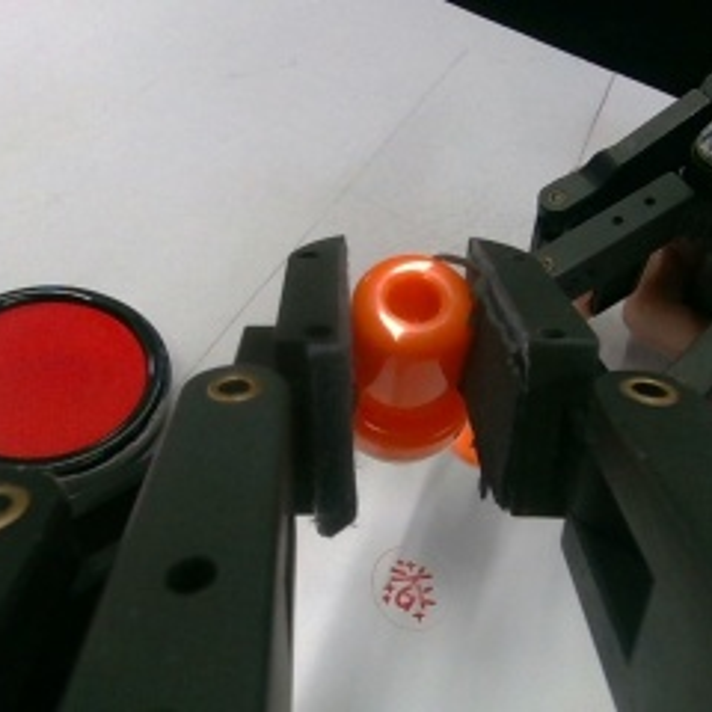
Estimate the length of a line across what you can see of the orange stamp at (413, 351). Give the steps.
True span ≈ 3.2 cm
Endpoints: (413, 256), (413, 458)
Apparent span = 458 − 256 = 202 px
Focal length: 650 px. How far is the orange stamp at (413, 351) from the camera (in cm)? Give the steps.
Distance = focal length × true span ÷ apparent span = 650 × 3.2 ÷ 202 = 10.3 cm
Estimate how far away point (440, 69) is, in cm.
38.2
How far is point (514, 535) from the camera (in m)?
0.202
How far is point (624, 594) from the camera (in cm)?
6.9
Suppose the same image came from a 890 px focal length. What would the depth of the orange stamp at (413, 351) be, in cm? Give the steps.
Distance = focal length × true span ÷ apparent span = 890 × 3.2 ÷ 202 = 14.1 cm
